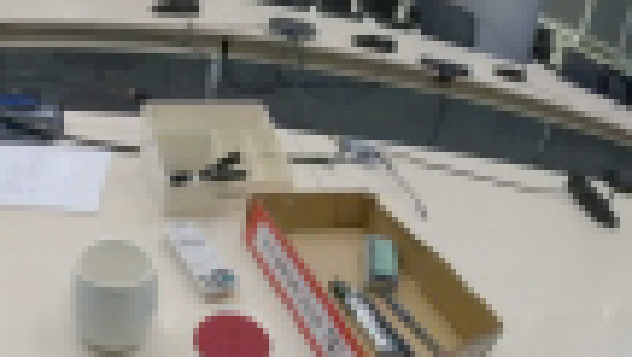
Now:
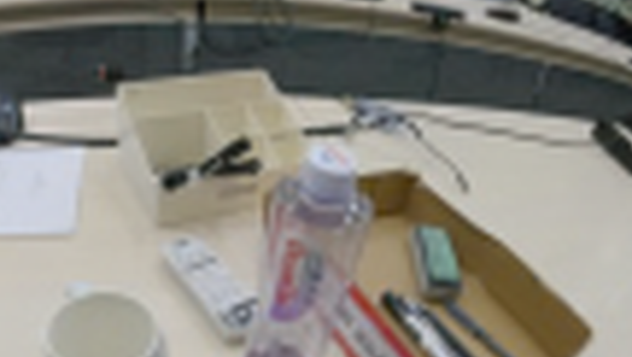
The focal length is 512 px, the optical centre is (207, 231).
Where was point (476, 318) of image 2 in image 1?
[407, 308]
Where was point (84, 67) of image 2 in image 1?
[115, 86]
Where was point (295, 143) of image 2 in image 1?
[280, 163]
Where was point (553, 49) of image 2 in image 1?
[551, 108]
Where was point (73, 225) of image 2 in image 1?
[97, 207]
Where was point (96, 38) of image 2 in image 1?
[127, 62]
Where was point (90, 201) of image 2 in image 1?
[112, 192]
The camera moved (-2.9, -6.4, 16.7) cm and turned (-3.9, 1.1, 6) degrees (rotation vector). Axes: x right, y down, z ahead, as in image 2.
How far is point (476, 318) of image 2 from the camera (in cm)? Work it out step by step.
In image 1: (407, 308)
Lens distortion: too large to triangulate
Depth by eye ≈ 51.7 cm
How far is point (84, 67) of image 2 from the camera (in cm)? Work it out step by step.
In image 1: (115, 86)
Lens distortion: too large to triangulate
Depth by eye ≈ 203.0 cm
